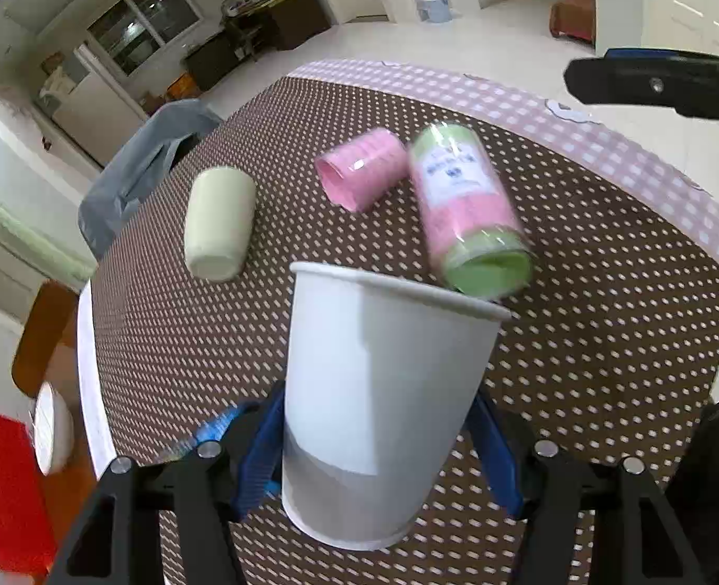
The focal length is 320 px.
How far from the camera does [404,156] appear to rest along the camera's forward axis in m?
0.26

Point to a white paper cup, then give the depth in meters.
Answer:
(378,393), 0.076 meters

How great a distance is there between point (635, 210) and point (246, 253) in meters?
0.37

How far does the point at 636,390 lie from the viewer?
0.486 ft

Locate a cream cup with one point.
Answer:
[218,222]

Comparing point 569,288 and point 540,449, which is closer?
point 540,449

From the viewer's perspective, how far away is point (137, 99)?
3010 millimetres

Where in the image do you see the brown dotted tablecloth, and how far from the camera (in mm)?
(609, 319), 176 mm

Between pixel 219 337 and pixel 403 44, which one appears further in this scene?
pixel 403 44

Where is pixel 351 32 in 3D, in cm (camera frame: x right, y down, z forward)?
(-12.1, -268.0, 253.5)

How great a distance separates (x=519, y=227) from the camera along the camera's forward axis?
0.17 meters

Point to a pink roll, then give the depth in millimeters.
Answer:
(362, 167), 251 millimeters

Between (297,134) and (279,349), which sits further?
(297,134)

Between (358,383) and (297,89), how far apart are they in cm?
57.6

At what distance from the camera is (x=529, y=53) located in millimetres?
1533

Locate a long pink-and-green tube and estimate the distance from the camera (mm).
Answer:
(465, 209), 179 mm

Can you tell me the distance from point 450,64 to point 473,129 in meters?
1.97

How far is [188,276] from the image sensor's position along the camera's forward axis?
1.164ft

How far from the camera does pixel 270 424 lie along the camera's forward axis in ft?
0.29

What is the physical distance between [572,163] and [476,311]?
0.869 feet

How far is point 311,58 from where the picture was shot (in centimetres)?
243.8

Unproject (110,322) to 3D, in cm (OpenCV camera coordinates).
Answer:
(-39.8, 4.3, 40.1)
